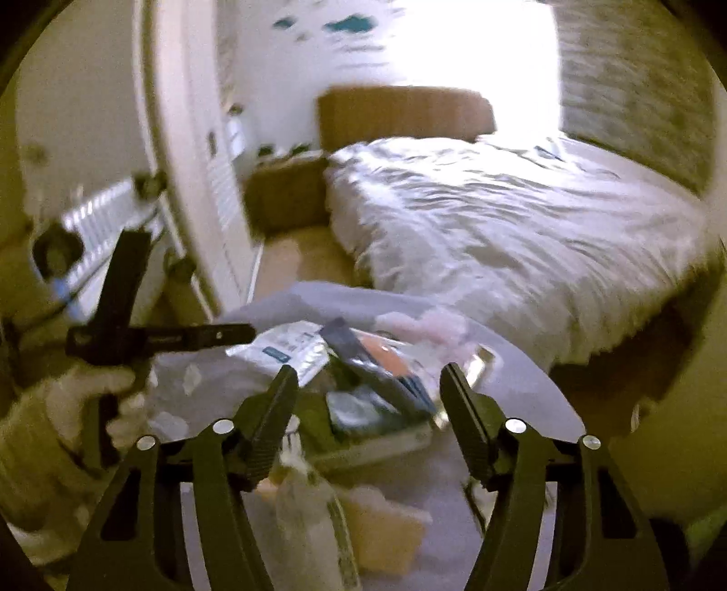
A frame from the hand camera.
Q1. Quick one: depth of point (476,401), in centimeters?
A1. Close to 9.0cm.

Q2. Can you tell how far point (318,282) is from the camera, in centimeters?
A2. Close to 45.4cm.

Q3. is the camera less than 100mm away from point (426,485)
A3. No

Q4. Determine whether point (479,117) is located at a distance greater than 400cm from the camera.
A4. No

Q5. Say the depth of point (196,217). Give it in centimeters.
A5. That's 81.5cm.

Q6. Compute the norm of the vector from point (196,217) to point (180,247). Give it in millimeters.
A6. I get 216mm.

